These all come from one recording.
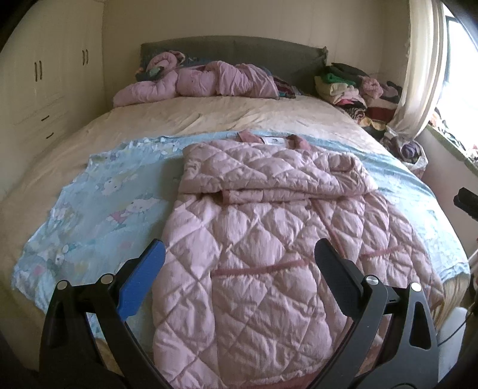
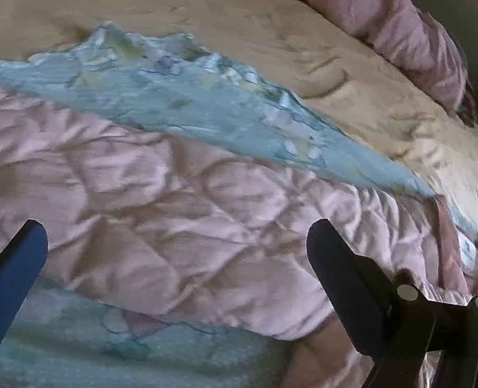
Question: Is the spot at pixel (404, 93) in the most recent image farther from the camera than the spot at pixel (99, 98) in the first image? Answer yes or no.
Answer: No

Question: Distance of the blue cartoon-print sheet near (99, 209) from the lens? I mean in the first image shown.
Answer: About 13.6 inches

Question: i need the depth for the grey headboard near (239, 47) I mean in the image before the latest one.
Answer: About 61.3 inches

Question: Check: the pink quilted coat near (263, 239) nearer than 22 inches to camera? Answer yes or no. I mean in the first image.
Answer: Yes

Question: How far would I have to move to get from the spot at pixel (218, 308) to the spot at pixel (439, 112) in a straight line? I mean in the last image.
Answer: About 47.7 inches

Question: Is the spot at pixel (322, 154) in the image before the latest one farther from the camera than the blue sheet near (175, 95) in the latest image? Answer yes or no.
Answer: Yes

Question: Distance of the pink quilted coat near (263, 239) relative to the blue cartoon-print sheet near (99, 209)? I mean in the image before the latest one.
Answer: About 14.9 inches

